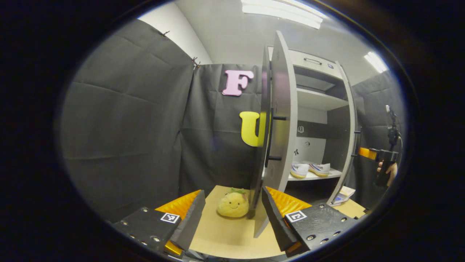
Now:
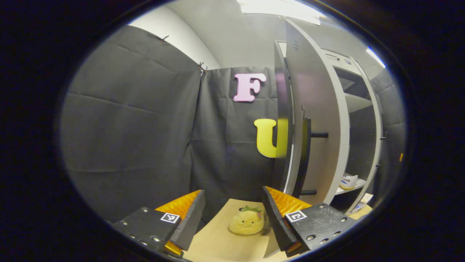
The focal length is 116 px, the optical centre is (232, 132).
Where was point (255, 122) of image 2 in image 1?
[241, 114]
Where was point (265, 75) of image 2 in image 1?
[253, 73]
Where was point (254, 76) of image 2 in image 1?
[243, 73]
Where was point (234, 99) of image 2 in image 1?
[223, 92]
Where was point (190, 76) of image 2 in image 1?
[184, 69]
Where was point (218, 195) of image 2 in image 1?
[206, 181]
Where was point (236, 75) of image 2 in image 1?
[226, 71]
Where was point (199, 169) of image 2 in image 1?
[187, 156]
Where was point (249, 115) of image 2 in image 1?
[235, 108]
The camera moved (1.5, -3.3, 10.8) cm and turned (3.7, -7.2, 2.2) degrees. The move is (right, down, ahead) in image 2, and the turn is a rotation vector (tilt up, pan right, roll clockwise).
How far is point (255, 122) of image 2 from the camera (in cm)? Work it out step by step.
In image 1: (241, 114)
Lens distortion: small
Without the rotation = (241, 114) rotated by (-3.7, 7.2, -2.2) degrees = (255, 121)
Parallax in y = 121 - 122 = -1 px, too small to triangulate
Depth: about 96.3 cm
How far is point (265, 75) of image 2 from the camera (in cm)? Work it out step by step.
In image 1: (253, 73)
Lens distortion: too large to triangulate
Depth: about 100.3 cm
